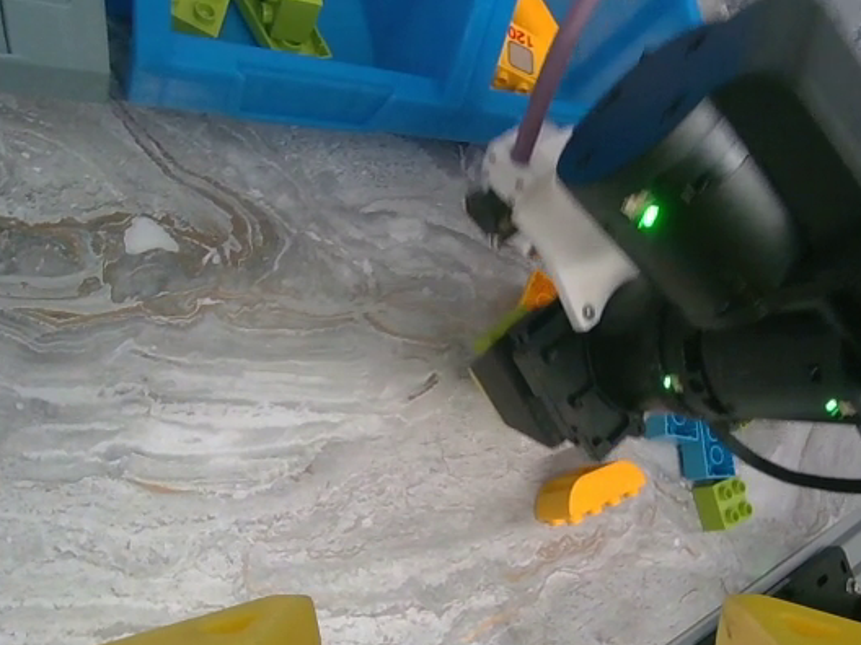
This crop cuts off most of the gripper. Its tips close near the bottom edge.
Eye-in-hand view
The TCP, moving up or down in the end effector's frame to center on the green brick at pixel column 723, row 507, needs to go 18.9 cm down.
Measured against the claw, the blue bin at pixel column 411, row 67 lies left.
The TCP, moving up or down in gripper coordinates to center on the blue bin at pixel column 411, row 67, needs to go 8.1 cm up.
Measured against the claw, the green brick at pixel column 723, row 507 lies right.
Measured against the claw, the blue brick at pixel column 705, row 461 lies right.
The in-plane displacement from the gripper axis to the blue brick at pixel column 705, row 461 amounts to 12.8 cm right and 15.8 cm down.
